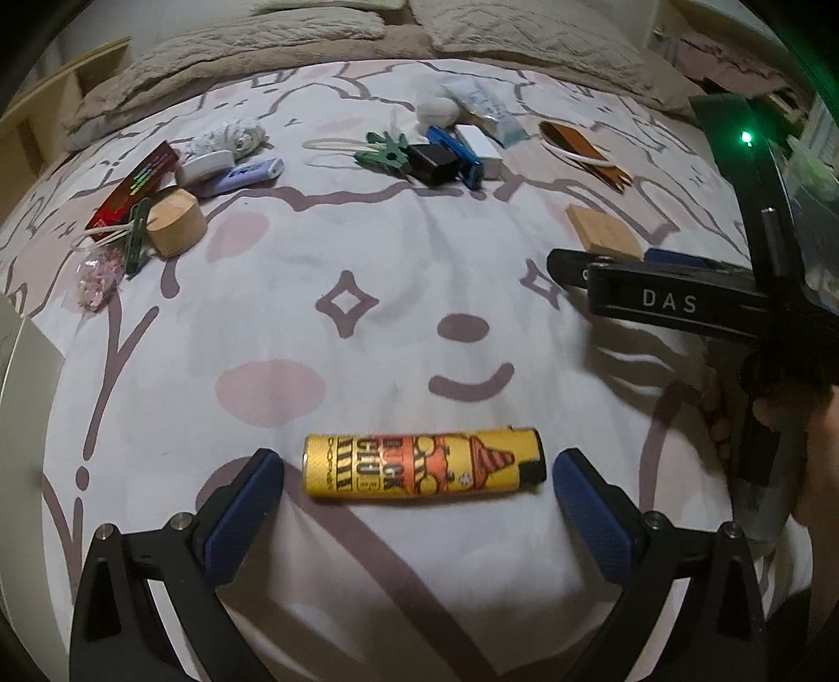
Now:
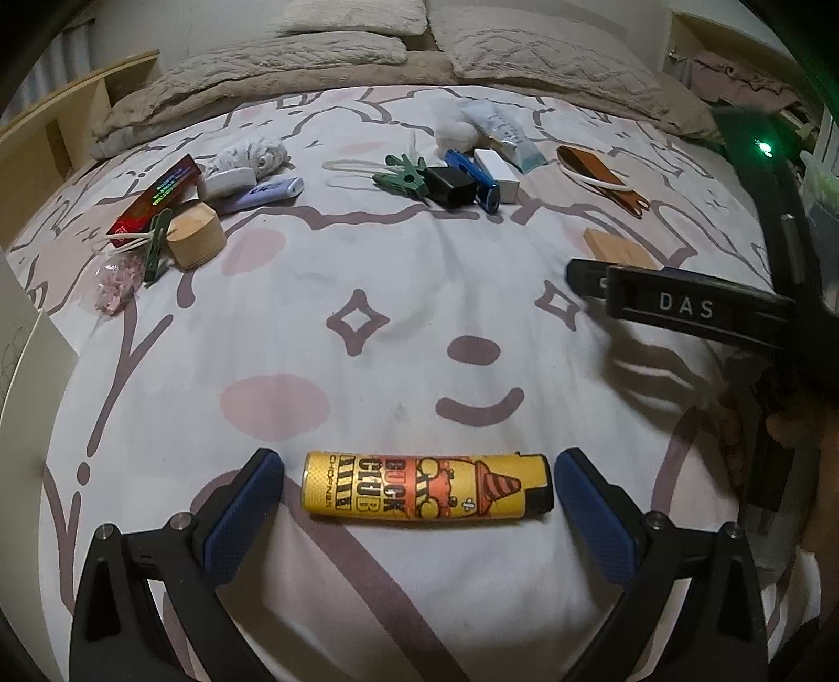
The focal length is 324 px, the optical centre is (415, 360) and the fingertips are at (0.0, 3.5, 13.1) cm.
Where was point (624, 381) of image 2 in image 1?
[609, 360]
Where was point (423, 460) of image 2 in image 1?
[419, 437]
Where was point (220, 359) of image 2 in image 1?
[211, 348]
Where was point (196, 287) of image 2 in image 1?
[180, 276]
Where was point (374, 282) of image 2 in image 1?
[361, 263]
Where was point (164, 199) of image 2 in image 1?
[142, 188]
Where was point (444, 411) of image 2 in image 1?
[437, 388]
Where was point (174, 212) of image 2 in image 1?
[153, 200]
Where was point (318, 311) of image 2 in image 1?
[307, 295]
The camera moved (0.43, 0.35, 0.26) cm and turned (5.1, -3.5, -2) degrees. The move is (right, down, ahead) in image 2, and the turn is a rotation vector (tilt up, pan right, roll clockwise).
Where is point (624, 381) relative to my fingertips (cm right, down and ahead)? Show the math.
Match in image 1: (609, 360)
Lens distortion: too large to triangulate
Estimated depth ≈ 12.1 cm
Right of the camera ≈ 9.2 cm
Down from the camera ≈ 0.9 cm
From the fingertips = (right, down, depth) − fingertips = (9.2, 0.9, 12.1) − (0.0, 3.5, 13.1) = (9.2, -2.6, -1.0) cm
Between the fingers? no
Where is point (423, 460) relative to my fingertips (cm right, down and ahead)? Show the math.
Match in image 1: (419, 437)
Lens distortion: small
With the camera's turn undone = (419, 437) rotated by (-5.1, 3.5, 2) degrees = (436, 469)
Disparity in x = 436 − 423 = 13 px
Pixels from centre = 436 − 415 = 21 px
Depth = (focal length × move right − pixels from centre × move ahead) / disparity = (324 × 0.43 − 21 × 0.26) / 13 = (139.32 − 5.46) / 13 = 133.86 / 13 = 10.3 cm
Right of the camera = (x − centre x) × depth / focal length = (423 − 415) × 10.3 / 324 = 0.3 cm
Down from the camera = (y − centre y) × depth / focal length = (460 − 360) × 10.3 / 324 = 3.2 cm
From the fingertips = (right, down, depth) − fingertips = (0.3, 3.2, 10.3) − (0.0, 3.5, 13.1) = (0.3, -0.3, -2.8) cm
Between the fingers? maybe
